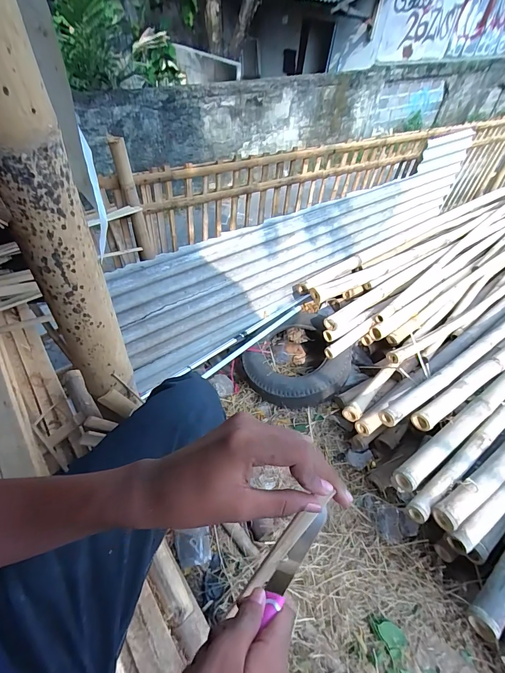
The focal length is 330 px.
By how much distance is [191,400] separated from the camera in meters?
0.489

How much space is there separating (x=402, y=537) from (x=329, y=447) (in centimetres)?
42.9

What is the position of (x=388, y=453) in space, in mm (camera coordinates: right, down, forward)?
(602, 517, 1445)

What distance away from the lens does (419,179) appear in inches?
80.91

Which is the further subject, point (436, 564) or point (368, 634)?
point (436, 564)

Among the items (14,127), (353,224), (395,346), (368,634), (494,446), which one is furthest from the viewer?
(353,224)

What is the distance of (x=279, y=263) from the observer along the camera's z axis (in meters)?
1.718

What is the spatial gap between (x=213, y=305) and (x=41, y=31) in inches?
48.08

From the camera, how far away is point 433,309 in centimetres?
179.5

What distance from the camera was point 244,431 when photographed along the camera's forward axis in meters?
0.222

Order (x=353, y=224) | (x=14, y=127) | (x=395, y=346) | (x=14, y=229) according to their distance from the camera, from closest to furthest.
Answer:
(x=14, y=127) → (x=14, y=229) → (x=395, y=346) → (x=353, y=224)

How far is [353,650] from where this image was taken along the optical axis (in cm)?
102.3

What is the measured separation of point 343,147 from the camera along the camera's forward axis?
5.795 ft

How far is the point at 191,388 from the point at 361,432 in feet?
3.511

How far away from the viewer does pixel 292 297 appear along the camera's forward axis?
1916 millimetres

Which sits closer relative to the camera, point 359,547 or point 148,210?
point 359,547

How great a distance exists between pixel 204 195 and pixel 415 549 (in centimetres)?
167.5

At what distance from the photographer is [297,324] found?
5.926ft

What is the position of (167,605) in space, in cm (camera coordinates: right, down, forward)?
(-14.1, 44.5, 54.0)

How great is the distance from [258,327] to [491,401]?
3.652ft

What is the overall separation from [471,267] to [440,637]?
1.934m

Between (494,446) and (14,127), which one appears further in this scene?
(494,446)

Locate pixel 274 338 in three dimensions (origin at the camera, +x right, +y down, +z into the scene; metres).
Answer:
(0.127, 0.009, 1.865)
